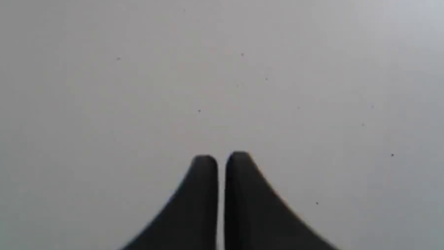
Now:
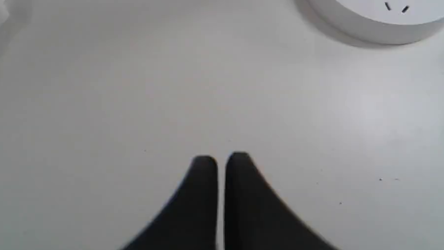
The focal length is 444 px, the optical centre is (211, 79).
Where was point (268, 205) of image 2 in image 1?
on the gripper
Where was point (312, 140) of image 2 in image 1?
[361, 63]
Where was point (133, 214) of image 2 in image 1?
[94, 148]
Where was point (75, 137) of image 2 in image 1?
[11, 30]
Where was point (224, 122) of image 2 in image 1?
[232, 25]
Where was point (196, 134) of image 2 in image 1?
[189, 40]
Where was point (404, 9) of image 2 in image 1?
out of view
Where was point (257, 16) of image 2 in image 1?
out of view
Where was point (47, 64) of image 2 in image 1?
out of view
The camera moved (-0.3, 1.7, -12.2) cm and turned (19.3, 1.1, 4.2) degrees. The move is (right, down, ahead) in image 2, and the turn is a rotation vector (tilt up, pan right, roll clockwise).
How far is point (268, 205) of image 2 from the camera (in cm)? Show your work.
In image 1: it moves with the camera, so can't triangulate
Depth: about 9.0 cm
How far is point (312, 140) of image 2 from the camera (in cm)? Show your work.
In image 1: (361, 63)
Lens distortion: small
Without the rotation = (361, 63) rotated by (-19.3, -1.1, -4.2) degrees = (362, 205)
Parallax in y = 205 - 140 = 65 px
Pixels from centre = 205 - 79 = 126 px
Depth = (focal length * move down - pixels from centre * move ahead) / parallax = (444 * 1.7 - 126 * (-12.2)) / 65 = (754.8 - (-1537.2)) / 65 = 2292 / 65 = 35.3 cm
